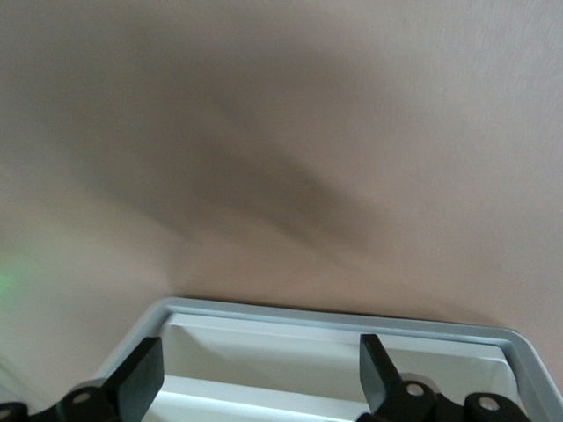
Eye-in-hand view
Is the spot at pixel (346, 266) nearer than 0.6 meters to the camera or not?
yes

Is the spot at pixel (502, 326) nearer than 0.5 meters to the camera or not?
yes

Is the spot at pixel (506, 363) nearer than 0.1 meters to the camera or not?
no

